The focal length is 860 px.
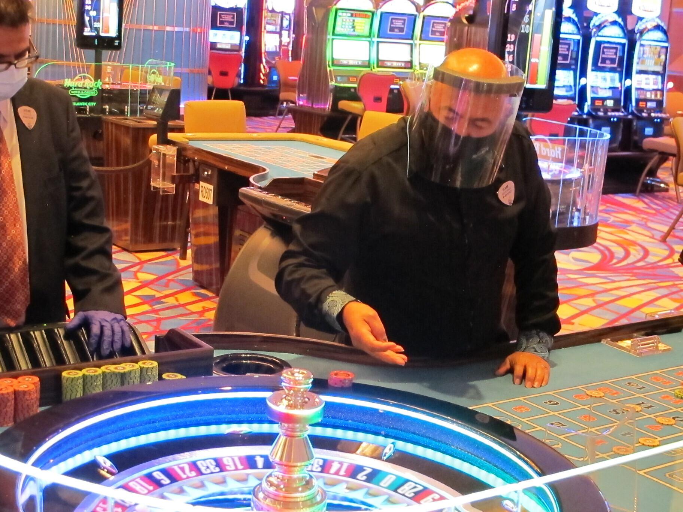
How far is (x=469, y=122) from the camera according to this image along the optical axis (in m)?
1.64

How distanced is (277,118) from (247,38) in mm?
1309

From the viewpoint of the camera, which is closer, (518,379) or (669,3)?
(518,379)

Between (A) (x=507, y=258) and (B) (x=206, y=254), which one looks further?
(B) (x=206, y=254)

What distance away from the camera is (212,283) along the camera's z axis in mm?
4801

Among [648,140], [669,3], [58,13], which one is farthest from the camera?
[669,3]

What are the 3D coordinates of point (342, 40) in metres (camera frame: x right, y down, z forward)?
(0.01, -2.48, 9.95)

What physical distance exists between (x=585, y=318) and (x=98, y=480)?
3937mm

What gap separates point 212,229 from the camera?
4.82 m

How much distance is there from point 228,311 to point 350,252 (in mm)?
1324

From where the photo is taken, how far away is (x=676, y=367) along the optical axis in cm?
169

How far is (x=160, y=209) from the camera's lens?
554 cm

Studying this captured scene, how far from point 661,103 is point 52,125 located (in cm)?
923

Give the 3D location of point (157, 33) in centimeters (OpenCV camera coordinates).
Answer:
(-183, -220, 855)

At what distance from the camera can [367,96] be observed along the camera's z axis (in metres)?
9.03

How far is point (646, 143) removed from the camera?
8852mm

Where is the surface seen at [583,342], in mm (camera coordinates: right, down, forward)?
(514, 183, 1830)

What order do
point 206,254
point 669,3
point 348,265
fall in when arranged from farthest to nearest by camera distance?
1. point 669,3
2. point 206,254
3. point 348,265

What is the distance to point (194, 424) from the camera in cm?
105

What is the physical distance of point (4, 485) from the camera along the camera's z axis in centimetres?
78

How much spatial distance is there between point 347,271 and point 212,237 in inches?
116

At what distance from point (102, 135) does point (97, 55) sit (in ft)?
3.08
